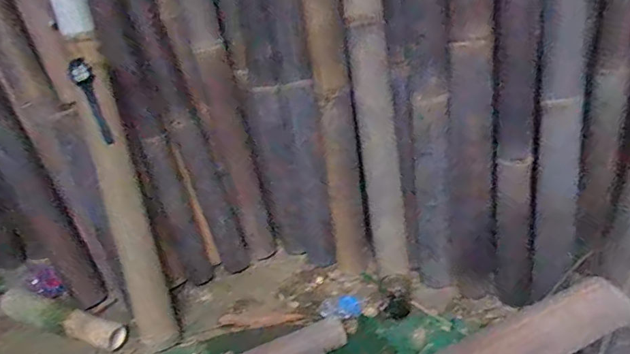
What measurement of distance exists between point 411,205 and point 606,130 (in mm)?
418

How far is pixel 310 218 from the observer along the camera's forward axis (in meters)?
1.196

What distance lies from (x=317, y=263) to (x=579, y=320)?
2.467ft

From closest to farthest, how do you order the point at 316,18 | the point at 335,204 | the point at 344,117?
the point at 316,18
the point at 344,117
the point at 335,204

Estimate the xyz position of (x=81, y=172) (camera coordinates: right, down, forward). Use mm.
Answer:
(-526, -10, 1018)

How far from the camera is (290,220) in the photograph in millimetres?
1202

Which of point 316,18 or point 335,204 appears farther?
point 335,204

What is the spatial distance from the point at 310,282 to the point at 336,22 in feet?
2.027

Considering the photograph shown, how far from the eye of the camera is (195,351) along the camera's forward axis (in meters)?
0.967

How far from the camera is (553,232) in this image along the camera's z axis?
100.4cm

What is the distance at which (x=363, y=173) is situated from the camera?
1.094 metres

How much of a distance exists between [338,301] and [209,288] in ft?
1.069

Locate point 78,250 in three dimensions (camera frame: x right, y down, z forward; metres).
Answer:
(-0.614, 0.192, 1.170)

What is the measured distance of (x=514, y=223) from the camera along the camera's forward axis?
102.9cm

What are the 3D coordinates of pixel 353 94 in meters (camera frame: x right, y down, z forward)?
(0.085, -0.180, 1.015)

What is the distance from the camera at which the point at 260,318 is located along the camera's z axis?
104.7 centimetres

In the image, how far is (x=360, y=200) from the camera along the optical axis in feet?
3.714

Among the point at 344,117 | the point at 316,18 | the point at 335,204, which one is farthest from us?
the point at 335,204

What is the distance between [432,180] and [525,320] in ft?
1.830

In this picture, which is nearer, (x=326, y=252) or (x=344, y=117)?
(x=344, y=117)

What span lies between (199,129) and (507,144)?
67.5 centimetres

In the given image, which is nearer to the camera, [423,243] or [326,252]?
[423,243]

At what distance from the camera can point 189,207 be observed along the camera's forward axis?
1.144 metres
